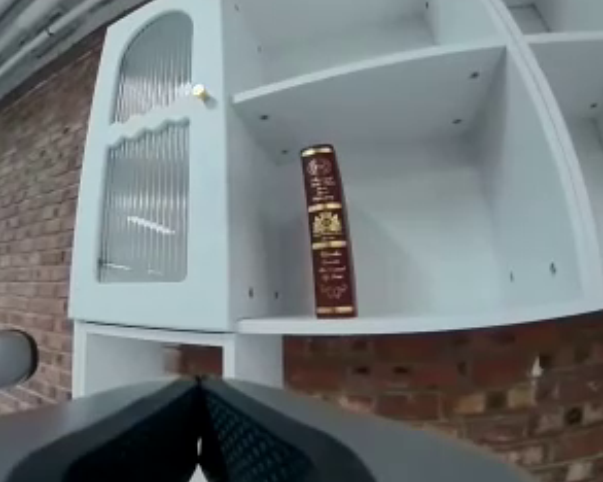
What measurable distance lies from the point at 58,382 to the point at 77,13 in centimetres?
152.6

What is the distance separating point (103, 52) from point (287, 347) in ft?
2.476

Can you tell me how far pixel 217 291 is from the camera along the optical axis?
359mm

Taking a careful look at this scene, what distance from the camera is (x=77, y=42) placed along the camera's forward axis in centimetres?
110.5

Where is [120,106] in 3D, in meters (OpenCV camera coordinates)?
(-0.321, -0.253, 0.474)

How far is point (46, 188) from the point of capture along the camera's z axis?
36.73 inches

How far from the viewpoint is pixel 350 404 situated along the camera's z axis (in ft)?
1.973

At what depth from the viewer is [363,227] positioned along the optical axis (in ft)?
1.938

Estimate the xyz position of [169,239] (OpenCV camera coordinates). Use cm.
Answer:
(-17.8, -0.1, 39.7)

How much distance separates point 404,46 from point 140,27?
0.564 meters

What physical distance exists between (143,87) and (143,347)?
0.502m

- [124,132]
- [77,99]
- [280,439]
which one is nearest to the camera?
[280,439]

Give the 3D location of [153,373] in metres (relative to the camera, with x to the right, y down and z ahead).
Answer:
(-0.293, 0.283, 0.566)

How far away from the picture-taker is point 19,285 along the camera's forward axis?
2.878 feet

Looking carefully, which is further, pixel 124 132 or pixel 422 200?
pixel 422 200

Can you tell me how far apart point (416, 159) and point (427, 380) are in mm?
411

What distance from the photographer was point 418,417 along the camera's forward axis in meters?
0.574

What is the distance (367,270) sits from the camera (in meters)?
0.577

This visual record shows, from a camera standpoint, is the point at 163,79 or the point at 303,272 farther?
the point at 303,272

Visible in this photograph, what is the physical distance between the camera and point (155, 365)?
0.577 m

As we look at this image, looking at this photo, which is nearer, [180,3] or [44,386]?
[180,3]

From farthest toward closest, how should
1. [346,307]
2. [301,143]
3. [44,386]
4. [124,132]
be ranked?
[44,386]
[301,143]
[124,132]
[346,307]

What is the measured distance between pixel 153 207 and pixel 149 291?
125 mm
